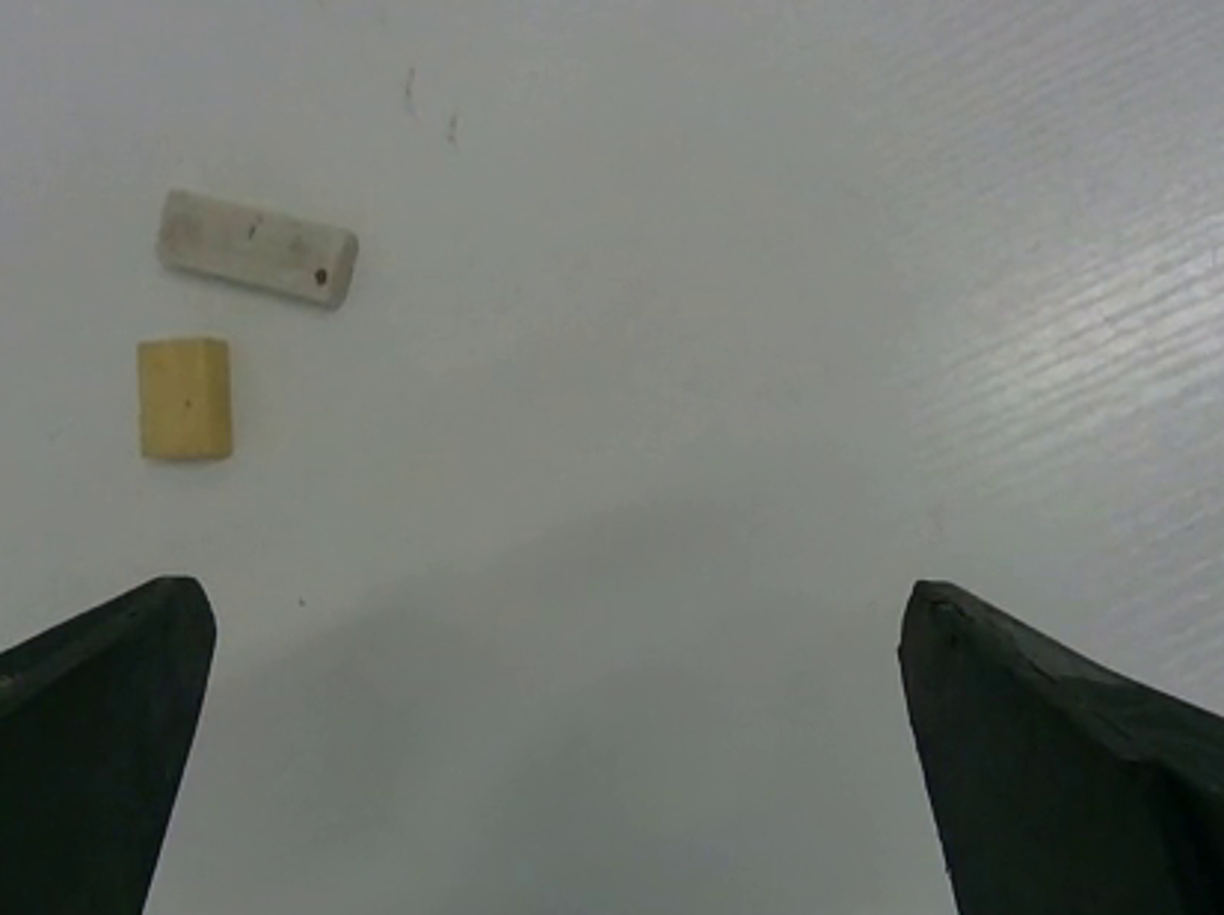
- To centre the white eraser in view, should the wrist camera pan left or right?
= left
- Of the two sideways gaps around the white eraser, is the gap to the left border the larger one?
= no
